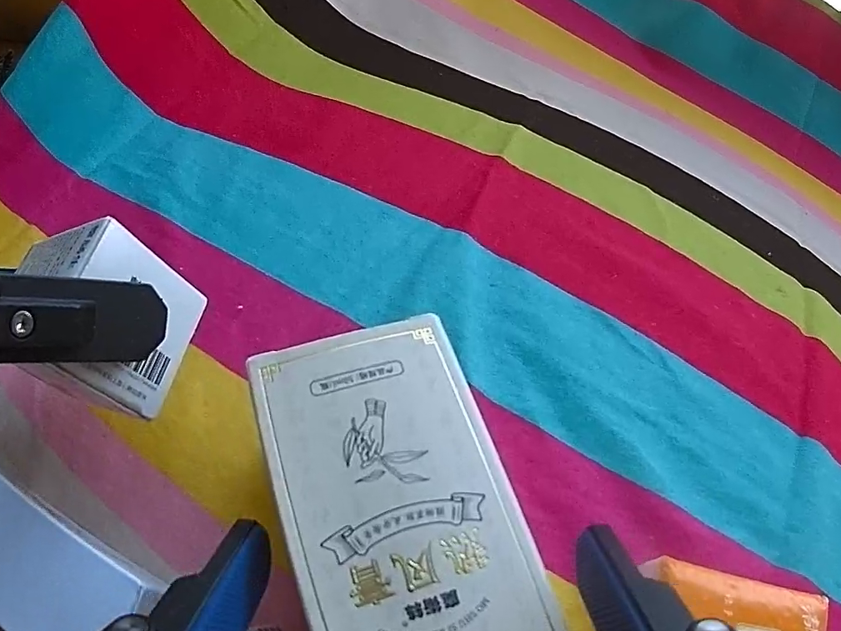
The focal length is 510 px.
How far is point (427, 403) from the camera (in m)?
0.119
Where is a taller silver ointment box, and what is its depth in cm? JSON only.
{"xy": [437, 622], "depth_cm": 9.5}
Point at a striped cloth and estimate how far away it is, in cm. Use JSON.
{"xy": [756, 313], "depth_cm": 21.6}
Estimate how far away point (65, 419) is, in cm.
16.1
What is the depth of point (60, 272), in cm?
10.1
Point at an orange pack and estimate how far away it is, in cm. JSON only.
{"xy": [779, 618], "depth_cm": 11.8}
